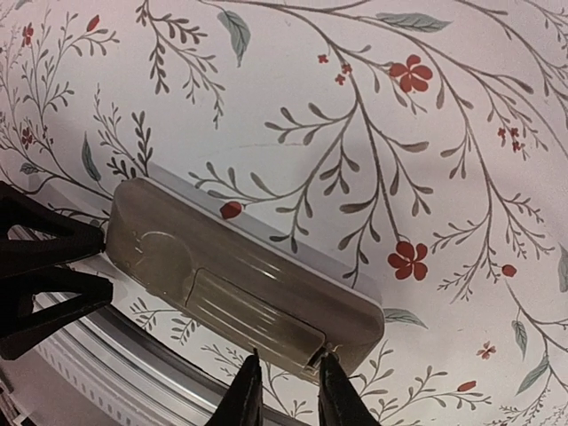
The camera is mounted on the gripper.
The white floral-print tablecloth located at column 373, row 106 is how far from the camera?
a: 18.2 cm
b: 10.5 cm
b

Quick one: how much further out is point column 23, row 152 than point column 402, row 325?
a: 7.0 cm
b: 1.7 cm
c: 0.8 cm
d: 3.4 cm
d

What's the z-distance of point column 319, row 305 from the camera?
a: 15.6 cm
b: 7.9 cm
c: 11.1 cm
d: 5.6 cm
c

